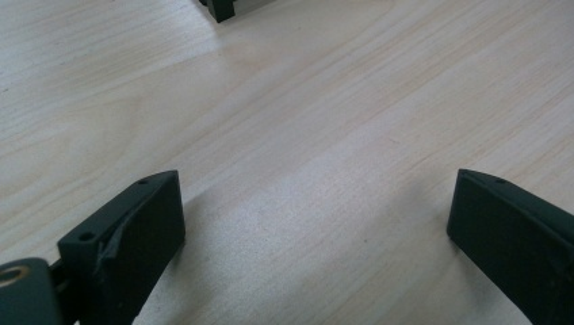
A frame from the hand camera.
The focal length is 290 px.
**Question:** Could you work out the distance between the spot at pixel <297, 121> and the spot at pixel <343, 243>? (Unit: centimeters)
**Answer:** Around 5.1 centimetres.

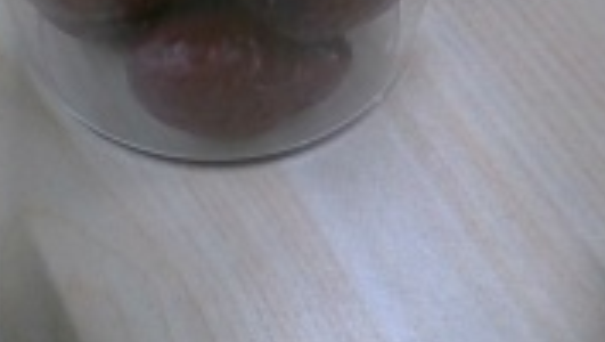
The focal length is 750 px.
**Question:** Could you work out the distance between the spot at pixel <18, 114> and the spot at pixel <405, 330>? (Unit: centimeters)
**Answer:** Around 6.5 centimetres.

